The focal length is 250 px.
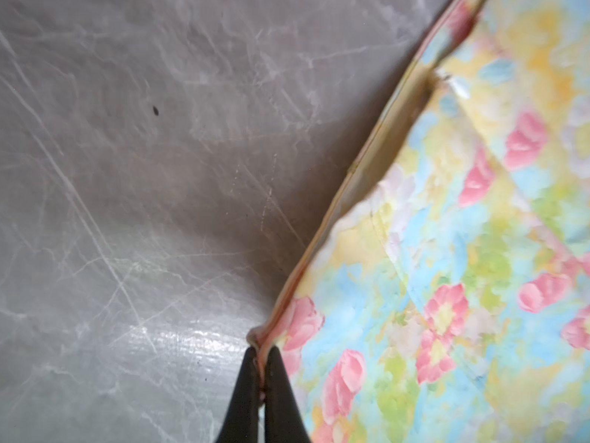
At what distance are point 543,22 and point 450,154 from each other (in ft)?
0.298

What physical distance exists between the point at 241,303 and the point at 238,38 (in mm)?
132

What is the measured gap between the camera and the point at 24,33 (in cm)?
9.4

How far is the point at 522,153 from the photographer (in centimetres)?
17.2

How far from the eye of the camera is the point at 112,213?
0.116 meters

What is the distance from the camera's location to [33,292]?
110 millimetres

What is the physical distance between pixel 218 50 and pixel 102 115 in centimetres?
6.3

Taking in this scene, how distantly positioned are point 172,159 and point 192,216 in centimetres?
2.9

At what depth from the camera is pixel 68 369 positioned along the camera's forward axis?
0.395 ft

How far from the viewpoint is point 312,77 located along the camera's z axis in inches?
5.37

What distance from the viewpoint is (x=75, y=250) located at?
11.3 cm

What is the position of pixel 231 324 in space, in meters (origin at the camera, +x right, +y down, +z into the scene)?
(-0.038, 0.056, 0.144)

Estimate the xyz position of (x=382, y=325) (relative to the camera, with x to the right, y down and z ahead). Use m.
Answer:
(0.051, 0.057, 0.159)

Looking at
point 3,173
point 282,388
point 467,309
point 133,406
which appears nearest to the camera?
point 282,388

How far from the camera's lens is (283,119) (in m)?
0.135

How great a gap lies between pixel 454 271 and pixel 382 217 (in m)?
0.065

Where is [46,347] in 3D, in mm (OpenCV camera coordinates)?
(-129, 61, 115)

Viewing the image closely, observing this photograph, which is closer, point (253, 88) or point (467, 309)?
point (253, 88)

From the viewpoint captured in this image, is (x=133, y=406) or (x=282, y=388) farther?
(x=133, y=406)

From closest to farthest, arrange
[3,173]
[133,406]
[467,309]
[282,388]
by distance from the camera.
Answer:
[282,388], [3,173], [133,406], [467,309]

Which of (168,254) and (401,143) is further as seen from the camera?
(401,143)

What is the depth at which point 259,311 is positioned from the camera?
0.148 metres

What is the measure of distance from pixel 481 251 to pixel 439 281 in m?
0.033
